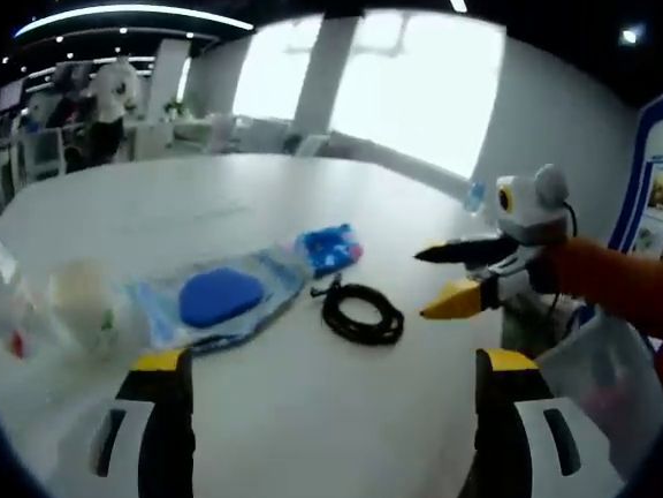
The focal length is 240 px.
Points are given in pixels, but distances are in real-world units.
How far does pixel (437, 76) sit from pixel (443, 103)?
0.31 m.

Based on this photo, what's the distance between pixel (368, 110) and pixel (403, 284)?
2.59 m.

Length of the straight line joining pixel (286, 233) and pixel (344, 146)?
2.52 m.

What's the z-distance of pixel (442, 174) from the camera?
2.10 m.

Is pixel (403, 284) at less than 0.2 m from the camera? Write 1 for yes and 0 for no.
0

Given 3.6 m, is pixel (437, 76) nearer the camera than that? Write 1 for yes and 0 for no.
1

